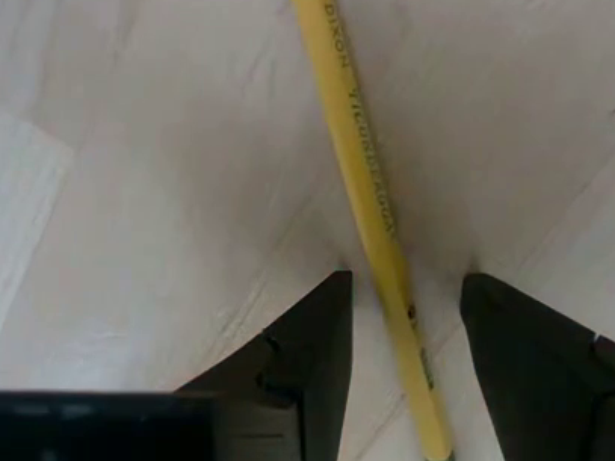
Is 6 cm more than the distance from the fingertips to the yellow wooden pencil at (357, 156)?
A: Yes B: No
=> A: Yes
